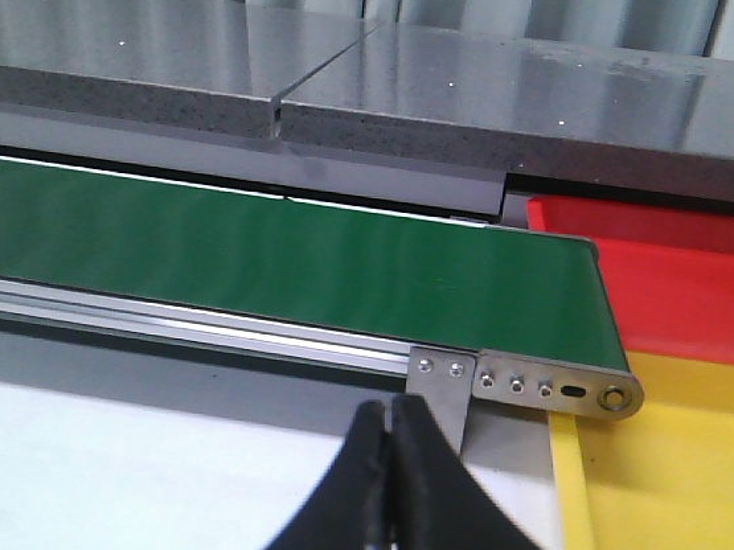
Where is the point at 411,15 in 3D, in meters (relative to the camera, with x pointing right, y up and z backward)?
(0.080, 0.460, -1.155)

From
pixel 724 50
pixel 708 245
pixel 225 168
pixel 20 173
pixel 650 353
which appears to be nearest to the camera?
pixel 650 353

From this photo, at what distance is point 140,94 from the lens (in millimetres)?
625

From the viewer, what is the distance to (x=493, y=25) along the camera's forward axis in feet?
3.797

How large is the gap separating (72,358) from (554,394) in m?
0.288

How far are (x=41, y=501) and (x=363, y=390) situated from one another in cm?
17.7

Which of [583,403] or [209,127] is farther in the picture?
[209,127]

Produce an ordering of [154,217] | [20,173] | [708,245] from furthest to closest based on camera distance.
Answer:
1. [708,245]
2. [20,173]
3. [154,217]

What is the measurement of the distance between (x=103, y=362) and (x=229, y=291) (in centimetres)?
11.1

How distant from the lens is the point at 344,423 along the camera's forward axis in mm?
373

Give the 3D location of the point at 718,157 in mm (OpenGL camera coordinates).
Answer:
(302, 100, -555)

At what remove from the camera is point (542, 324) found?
0.346 m

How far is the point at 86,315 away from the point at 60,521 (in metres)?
0.102

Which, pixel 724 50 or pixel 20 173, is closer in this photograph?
pixel 20 173

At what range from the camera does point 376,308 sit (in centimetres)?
35.0

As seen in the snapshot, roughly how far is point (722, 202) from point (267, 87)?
0.442 m

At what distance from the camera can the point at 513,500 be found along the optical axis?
330 mm

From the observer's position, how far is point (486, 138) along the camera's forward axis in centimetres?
58.5

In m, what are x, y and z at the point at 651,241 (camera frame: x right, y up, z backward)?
(0.266, 0.032, -0.606)

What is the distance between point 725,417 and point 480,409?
5.89 inches

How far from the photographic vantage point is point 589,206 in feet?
1.984

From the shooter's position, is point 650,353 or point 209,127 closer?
point 650,353

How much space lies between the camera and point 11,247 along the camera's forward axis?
0.381 metres
